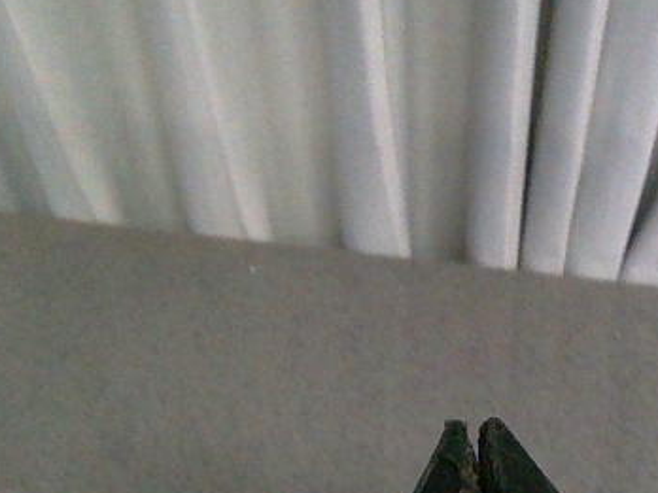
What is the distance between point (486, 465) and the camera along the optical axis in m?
0.085

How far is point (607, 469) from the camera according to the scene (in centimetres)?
39.5

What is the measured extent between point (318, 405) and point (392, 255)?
0.555 ft

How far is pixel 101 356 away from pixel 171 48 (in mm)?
219

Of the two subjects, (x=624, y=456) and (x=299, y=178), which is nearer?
(x=624, y=456)

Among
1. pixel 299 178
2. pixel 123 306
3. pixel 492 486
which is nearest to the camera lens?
pixel 492 486

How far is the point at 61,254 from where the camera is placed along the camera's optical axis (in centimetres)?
63.0

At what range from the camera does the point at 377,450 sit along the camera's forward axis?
42.4 centimetres

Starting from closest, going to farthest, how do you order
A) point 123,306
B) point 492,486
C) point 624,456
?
point 492,486 → point 624,456 → point 123,306

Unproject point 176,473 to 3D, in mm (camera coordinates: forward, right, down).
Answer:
(424, -84, 126)

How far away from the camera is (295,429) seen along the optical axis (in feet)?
1.458

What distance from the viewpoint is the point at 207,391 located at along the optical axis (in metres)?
0.478

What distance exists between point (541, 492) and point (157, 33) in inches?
20.54

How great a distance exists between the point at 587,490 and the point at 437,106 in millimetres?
284

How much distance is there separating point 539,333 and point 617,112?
0.153m

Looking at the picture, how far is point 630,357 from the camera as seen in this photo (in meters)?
0.468

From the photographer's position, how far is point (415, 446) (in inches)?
16.69

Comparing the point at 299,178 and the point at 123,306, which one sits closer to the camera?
the point at 123,306

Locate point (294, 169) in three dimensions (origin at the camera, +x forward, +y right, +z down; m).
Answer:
(0.604, -0.026, -0.061)

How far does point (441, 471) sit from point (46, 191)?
645 mm

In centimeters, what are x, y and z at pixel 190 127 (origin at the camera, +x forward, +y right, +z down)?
(58.3, -10.3, -8.9)

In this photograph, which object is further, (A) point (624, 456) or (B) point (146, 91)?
(B) point (146, 91)

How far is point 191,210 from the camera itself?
638mm
